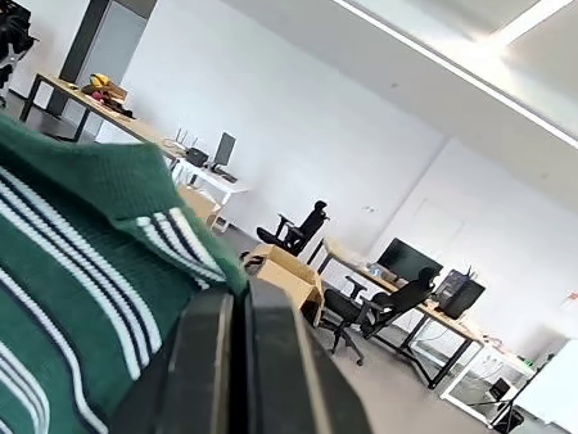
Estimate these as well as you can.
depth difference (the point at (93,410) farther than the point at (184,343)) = 1.0 inches
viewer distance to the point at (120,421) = 2.3 inches
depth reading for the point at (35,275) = 3.9 inches
